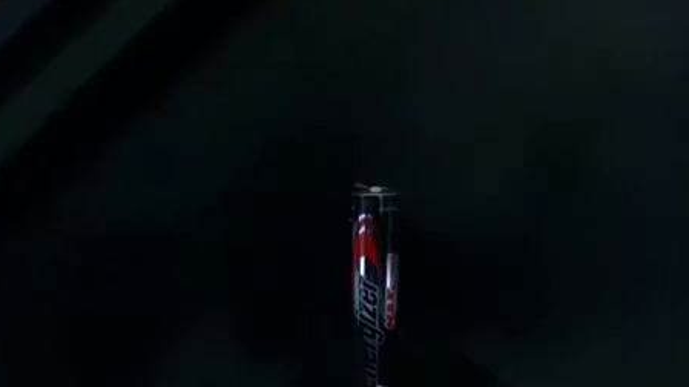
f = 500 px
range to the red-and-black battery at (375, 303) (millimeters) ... 97
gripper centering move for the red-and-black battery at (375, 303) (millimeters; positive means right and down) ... -1, -13
